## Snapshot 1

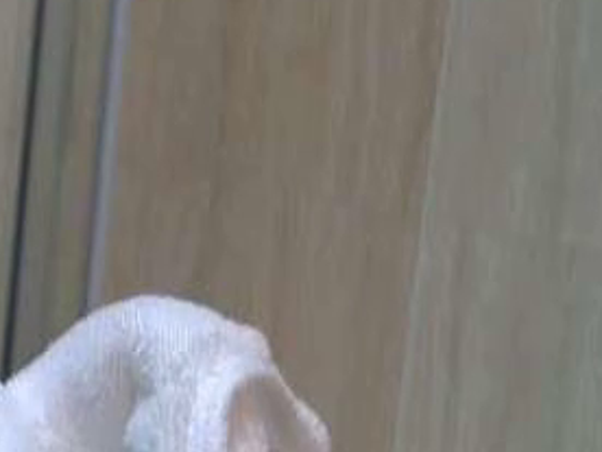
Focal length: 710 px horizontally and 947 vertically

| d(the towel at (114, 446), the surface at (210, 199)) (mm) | 910 |
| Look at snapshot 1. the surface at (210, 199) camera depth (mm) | 1107 |
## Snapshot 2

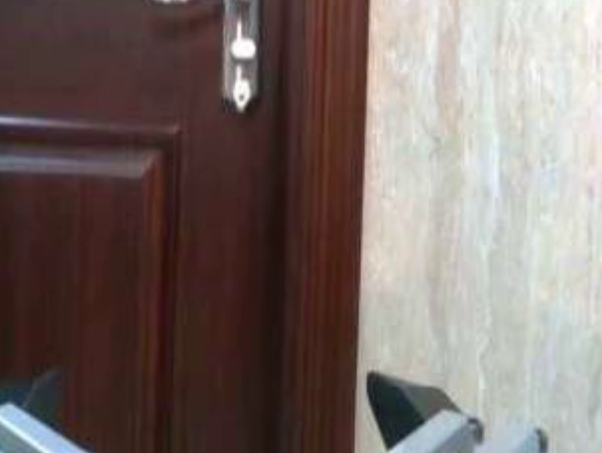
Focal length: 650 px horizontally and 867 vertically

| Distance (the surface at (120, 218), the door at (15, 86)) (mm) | 173 |
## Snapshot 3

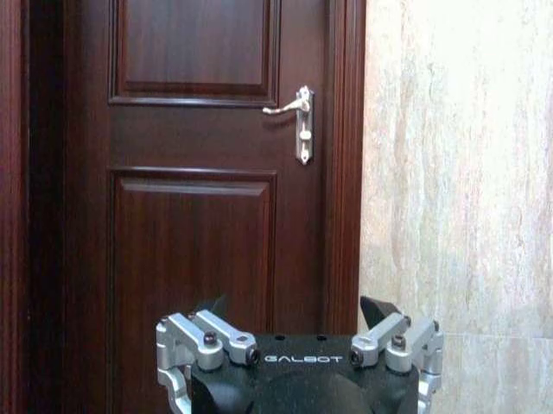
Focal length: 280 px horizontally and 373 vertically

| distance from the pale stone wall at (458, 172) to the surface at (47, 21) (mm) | 1004 |
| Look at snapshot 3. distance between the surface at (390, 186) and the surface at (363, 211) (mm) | 72 |
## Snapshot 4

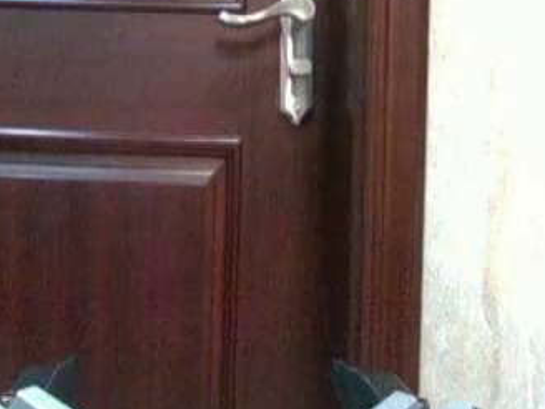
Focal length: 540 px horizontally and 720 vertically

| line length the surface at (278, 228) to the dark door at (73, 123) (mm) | 288 |
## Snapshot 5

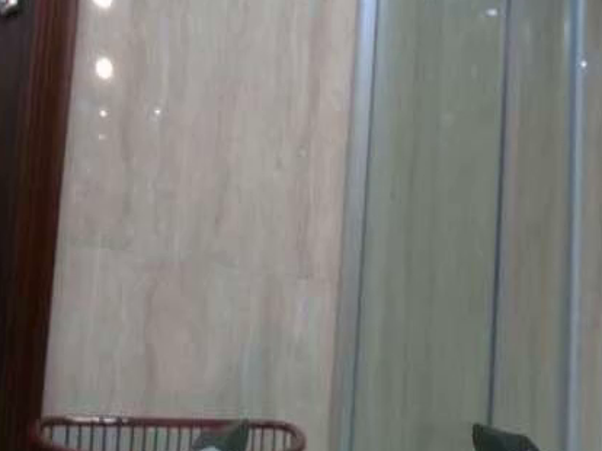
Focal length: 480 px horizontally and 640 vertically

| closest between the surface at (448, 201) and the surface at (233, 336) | surface at (448, 201) |
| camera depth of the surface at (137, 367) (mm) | 803 |
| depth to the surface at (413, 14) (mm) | 888 |
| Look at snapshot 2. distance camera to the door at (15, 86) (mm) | 723 |
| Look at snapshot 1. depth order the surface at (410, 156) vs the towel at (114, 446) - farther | surface at (410, 156) |
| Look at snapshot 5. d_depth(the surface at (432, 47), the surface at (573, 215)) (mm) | 264 |
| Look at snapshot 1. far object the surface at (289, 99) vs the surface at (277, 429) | surface at (289, 99) |
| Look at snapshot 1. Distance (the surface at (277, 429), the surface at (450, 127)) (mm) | 1164 |
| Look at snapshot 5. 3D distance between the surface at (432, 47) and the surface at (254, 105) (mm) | 334 |
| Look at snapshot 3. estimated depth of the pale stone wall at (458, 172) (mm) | 619 |
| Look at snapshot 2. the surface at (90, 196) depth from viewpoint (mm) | 745 |
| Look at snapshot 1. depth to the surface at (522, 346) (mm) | 1179 |
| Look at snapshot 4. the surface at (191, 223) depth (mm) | 706 |
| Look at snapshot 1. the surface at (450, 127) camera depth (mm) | 1328 |
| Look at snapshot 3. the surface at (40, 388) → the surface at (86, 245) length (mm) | 277 |
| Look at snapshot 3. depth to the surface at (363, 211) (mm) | 627 |
